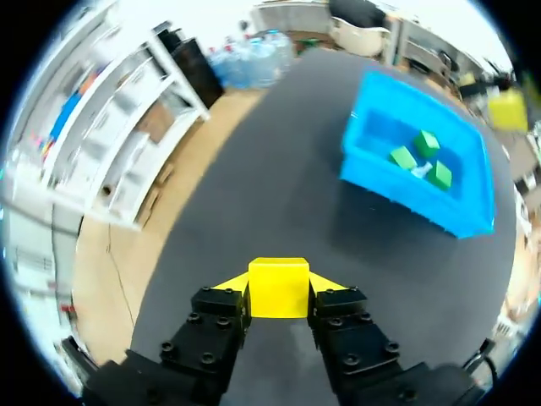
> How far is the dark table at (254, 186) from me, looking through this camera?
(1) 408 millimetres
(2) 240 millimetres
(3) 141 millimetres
(2)
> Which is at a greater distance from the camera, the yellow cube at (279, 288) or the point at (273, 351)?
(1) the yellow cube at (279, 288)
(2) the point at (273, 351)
(2)
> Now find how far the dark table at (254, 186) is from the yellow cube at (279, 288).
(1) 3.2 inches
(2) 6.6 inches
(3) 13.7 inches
(2)
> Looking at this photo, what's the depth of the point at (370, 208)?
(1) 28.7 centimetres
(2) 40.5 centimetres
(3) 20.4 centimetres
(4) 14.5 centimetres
(3)
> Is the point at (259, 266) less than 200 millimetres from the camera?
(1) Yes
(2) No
(1)
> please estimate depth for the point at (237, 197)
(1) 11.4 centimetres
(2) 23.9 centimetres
(2)
